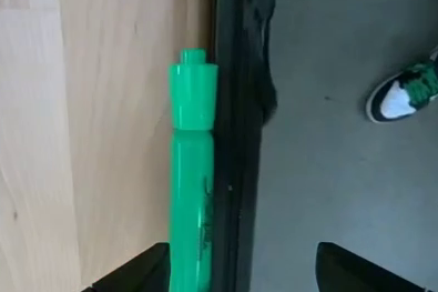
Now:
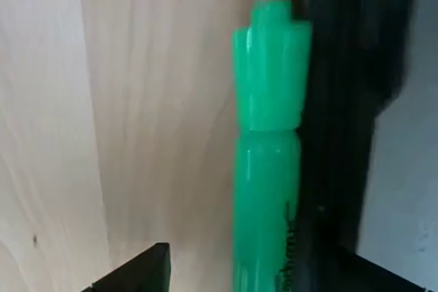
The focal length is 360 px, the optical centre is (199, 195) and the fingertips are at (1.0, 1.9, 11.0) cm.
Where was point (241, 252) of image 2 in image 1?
[175, 218]
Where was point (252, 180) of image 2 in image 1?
[182, 165]
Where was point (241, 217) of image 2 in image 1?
[174, 188]
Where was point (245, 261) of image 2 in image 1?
[177, 223]
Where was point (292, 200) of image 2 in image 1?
[208, 177]
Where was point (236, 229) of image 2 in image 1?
[171, 201]
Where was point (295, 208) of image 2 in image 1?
[211, 185]
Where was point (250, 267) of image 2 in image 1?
[182, 228]
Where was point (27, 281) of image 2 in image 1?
[4, 248]
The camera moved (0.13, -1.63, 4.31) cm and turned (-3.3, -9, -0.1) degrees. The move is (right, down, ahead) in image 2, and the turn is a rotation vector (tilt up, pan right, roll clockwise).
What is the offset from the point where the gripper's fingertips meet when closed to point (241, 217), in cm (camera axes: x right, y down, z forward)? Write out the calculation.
In image 1: (174, 188)
Lens distortion: small
With the camera's turn undone = (174, 188) rotated by (3.3, 9, 0.1) degrees = (231, 167)
Shift in y = 167 - 217 = -50 px
Pixels from centre = 167 - 195 = -28 px
Depth = (focal length * move down - pixels from centre * move ahead) / shift = (360 * (-1.63) - (-28) * 4.31) / (-50) = (-586.8 - (-120.68)) / (-50) = -466.12 / (-50) = 9.3 cm
Right of the camera = (x - centre x) * depth / focal length = (241 - 199) * 9.3 / 360 = 1.1 cm
Down from the camera = (y - centre y) * depth / focal length = (217 - 195) * 9.3 / 360 = 0.6 cm
From the fingertips = (right, down, depth) - fingertips = (1.1, 0.6, 9.3) - (1.0, 1.9, 11.0) = (0.1, -1.3, -1.7) cm
Between the fingers? no
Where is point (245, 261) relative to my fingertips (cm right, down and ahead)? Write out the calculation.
In image 1: (177, 223)
Lens distortion: small
With the camera's turn undone = (177, 223) rotated by (3.3, 9, 0.1) degrees = (234, 202)
Shift in y = 202 - 261 = -59 px
Pixels from centre = 202 - 195 = 7 px
Depth = (focal length * move down - pixels from centre * move ahead) / shift = (360 * (-1.63) - 7 * 4.31) / (-59) = (-586.8 - 30.17) / (-59) = -616.97 / (-59) = 10.5 cm
Right of the camera = (x - centre x) * depth / focal length = (245 - 199) * 10.5 / 360 = 1.3 cm
Down from the camera = (y - centre y) * depth / focal length = (261 - 195) * 10.5 / 360 = 1.9 cm
From the fingertips = (right, down, depth) - fingertips = (1.3, 1.9, 10.5) - (1.0, 1.9, 11.0) = (0.3, 0.0, -0.5) cm
Between the fingers? yes
